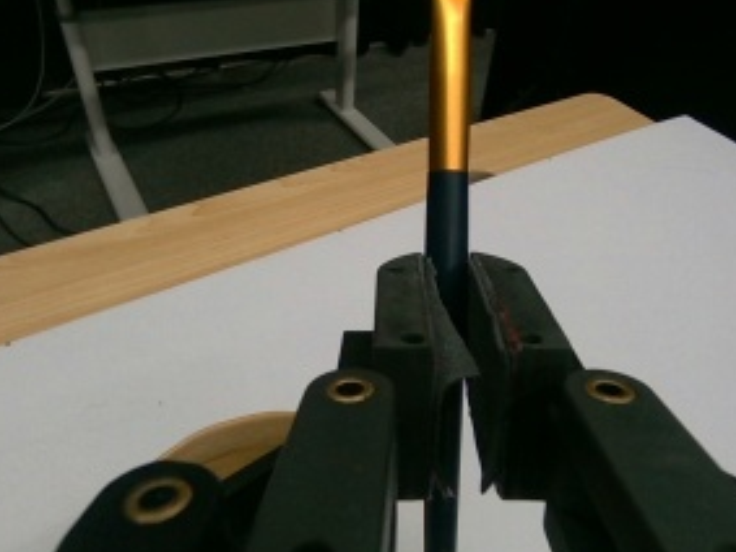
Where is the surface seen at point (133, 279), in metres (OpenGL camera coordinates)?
(-0.150, -0.003, -0.367)

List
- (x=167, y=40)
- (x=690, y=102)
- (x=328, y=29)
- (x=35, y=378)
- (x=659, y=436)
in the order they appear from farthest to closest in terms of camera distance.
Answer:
(x=328, y=29) > (x=167, y=40) > (x=690, y=102) > (x=35, y=378) > (x=659, y=436)

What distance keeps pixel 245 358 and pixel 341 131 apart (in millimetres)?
1574

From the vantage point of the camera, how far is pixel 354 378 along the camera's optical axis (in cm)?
7.2

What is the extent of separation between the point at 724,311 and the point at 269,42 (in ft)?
4.97

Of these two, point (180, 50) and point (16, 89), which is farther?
point (16, 89)

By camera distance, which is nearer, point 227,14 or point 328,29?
point 227,14

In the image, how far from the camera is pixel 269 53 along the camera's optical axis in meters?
2.02

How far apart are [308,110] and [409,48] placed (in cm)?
67.2

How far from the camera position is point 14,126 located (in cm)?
170.5

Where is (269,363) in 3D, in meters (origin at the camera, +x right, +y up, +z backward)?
(-0.052, -0.046, -0.302)

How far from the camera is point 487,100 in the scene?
4.919 ft

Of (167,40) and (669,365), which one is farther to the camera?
(167,40)

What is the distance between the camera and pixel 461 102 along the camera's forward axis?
11.2 centimetres

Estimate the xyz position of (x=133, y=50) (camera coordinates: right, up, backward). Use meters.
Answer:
(-0.600, 0.578, -1.460)

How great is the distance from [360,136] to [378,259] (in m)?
1.45

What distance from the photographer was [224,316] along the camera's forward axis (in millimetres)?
324

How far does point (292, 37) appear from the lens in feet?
5.33

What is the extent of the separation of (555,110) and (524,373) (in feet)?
1.83

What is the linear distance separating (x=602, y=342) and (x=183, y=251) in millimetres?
277

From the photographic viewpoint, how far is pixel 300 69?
208.3 centimetres

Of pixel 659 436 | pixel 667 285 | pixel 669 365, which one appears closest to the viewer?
pixel 659 436

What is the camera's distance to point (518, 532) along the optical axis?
24.5cm
